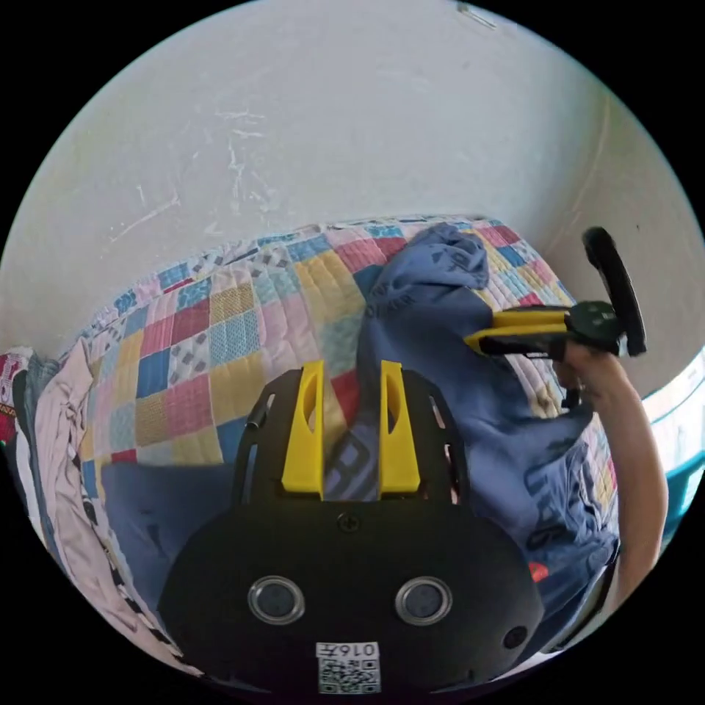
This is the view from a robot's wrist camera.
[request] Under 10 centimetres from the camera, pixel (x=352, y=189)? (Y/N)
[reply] N.
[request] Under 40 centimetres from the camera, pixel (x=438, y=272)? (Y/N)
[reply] Y.
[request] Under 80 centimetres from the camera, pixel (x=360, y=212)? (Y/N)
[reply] Y.
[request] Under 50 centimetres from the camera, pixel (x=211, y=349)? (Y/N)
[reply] Y.
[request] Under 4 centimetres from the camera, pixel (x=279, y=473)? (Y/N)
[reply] N.
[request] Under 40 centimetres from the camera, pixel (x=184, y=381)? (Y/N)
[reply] Y.
